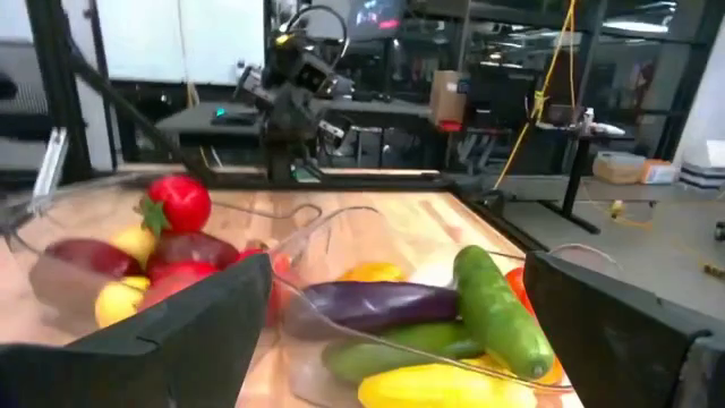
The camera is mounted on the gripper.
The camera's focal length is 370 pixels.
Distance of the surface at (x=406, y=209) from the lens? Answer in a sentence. The estimated depth of the surface at (x=406, y=209) from the camera is 69.9 centimetres.
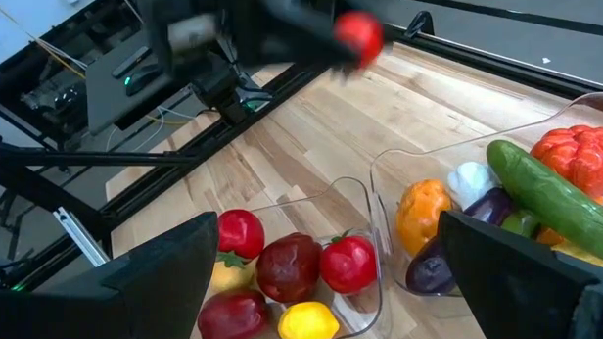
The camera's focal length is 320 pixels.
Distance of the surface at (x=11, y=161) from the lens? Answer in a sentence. The estimated depth of the surface at (x=11, y=161) from the camera is 51.3 centimetres.
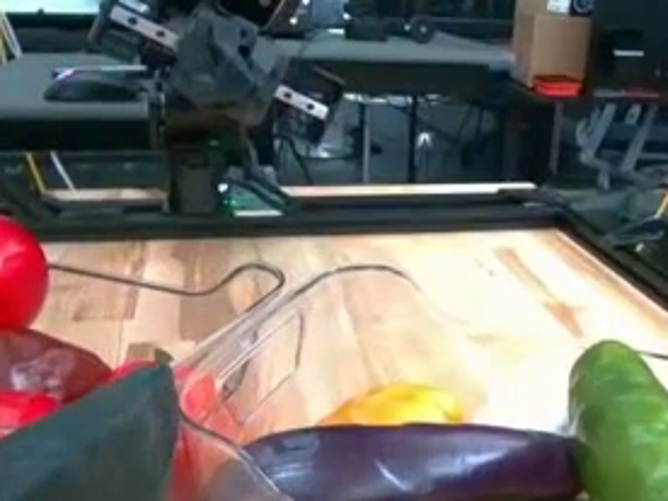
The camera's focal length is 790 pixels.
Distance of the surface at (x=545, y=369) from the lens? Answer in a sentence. The estimated depth of the surface at (x=545, y=369) from the camera is 51.4 centimetres.
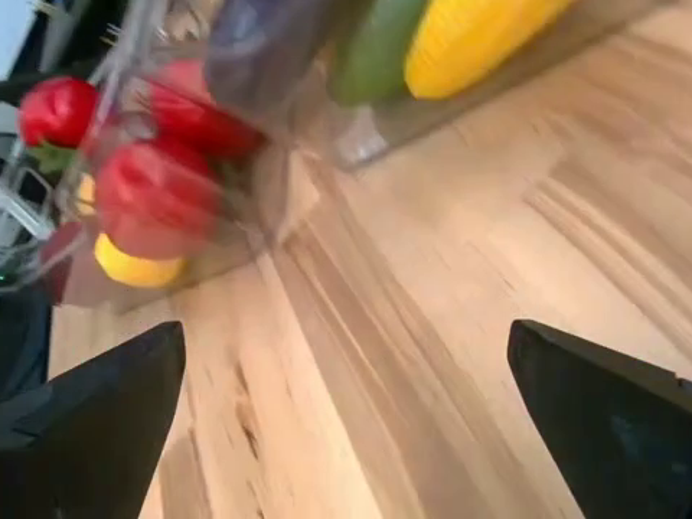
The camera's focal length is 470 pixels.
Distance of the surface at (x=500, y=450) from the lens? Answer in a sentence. The estimated depth of the surface at (x=500, y=450) from the camera is 14.4 centimetres.
